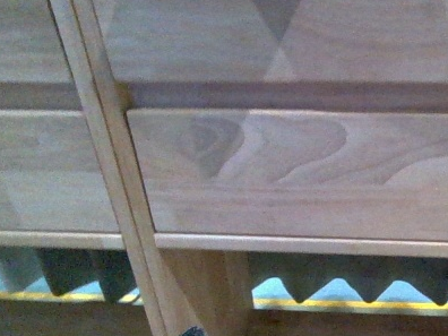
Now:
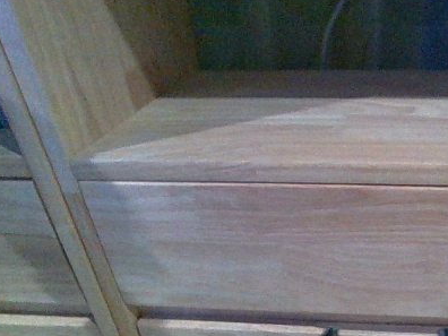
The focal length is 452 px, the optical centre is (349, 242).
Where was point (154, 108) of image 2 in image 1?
hidden
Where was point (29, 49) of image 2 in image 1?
out of view
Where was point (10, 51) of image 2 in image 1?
out of view
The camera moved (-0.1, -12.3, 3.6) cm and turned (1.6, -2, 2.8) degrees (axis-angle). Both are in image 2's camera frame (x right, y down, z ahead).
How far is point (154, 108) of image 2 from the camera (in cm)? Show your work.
Match in image 1: hidden, so can't triangulate
Depth by eye ≈ 44.7 cm
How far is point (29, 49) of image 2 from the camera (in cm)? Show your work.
Match in image 1: out of view, so can't triangulate
Depth by eye ≈ 30.4 cm
